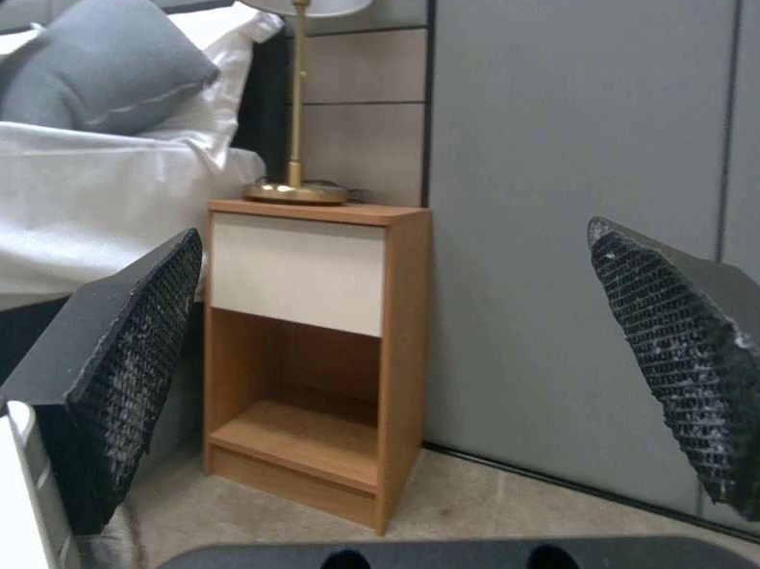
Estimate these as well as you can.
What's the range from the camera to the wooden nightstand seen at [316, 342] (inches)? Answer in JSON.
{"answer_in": 47}
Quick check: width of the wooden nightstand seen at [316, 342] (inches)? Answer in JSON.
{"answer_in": 18}
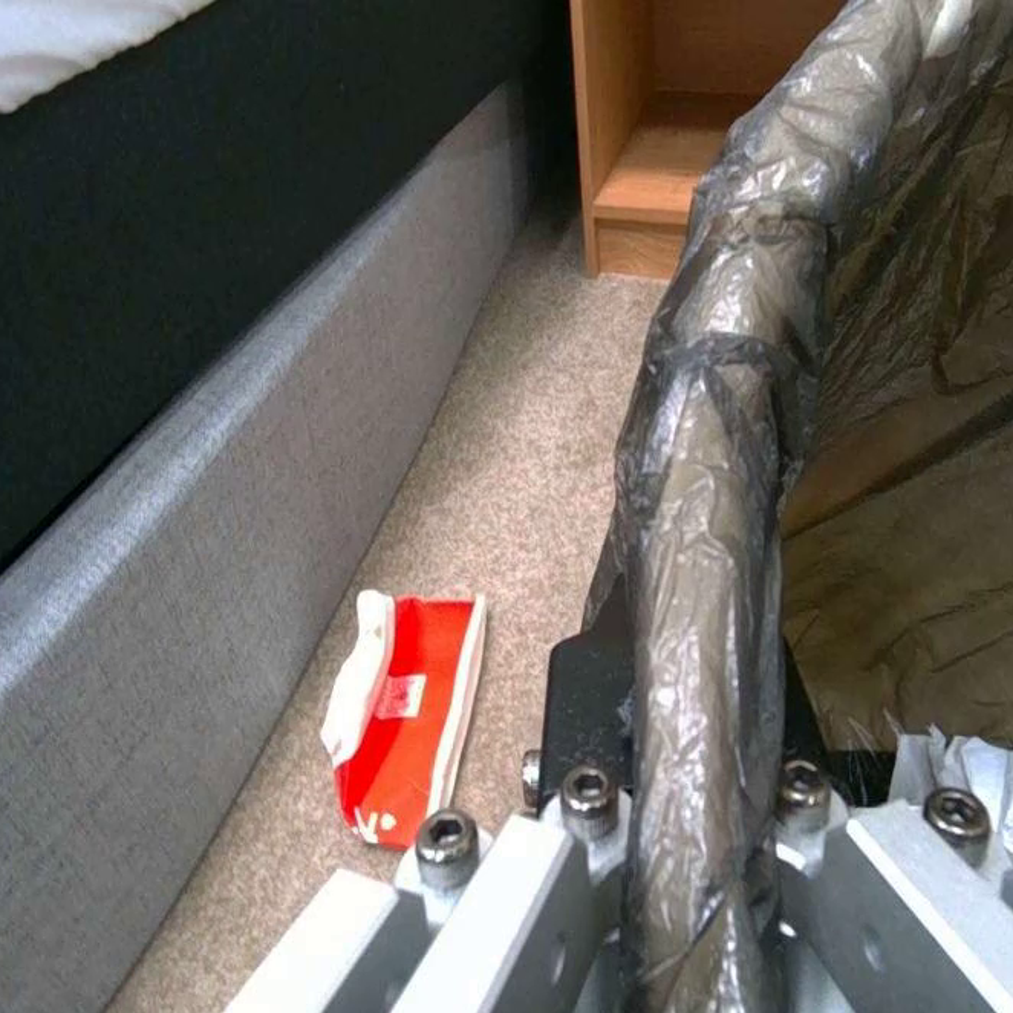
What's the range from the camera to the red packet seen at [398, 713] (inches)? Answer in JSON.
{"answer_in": 21}
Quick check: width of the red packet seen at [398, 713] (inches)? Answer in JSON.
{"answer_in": 4}
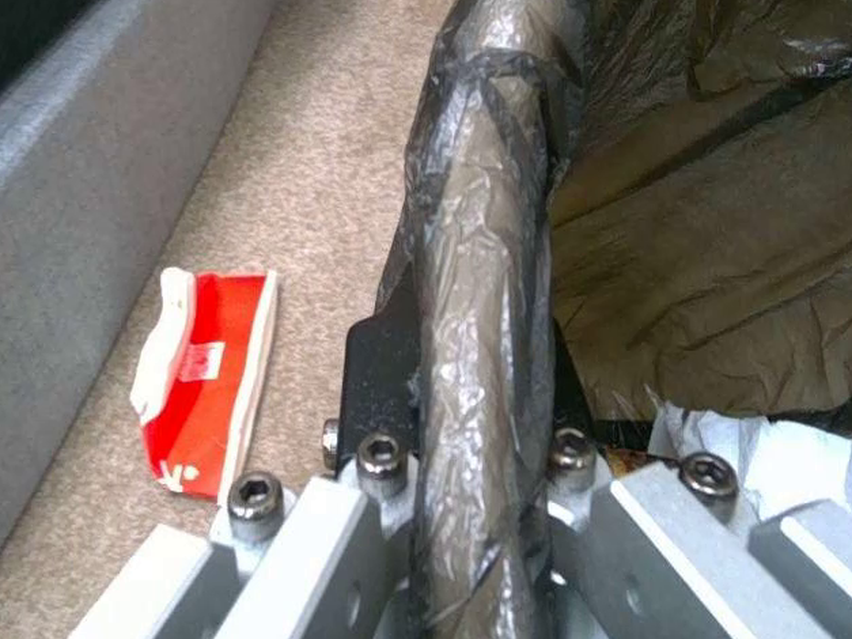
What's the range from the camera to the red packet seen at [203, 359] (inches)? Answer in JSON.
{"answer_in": 22}
